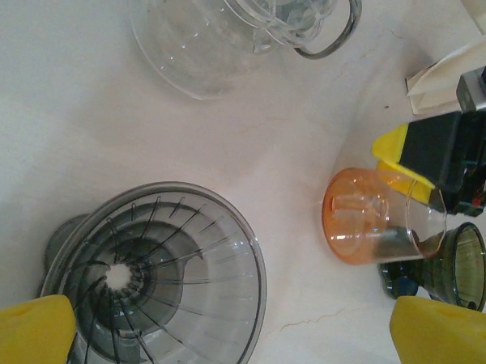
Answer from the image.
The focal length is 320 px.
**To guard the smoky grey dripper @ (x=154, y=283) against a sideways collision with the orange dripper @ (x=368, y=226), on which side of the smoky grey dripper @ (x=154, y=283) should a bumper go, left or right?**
right

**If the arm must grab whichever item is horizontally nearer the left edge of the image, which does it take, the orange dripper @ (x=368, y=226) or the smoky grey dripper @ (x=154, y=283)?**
the smoky grey dripper

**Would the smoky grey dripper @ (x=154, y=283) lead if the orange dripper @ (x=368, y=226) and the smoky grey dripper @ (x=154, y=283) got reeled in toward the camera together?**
yes

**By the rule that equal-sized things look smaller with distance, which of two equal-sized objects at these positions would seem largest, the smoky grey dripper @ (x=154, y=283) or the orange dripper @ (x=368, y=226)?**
the smoky grey dripper

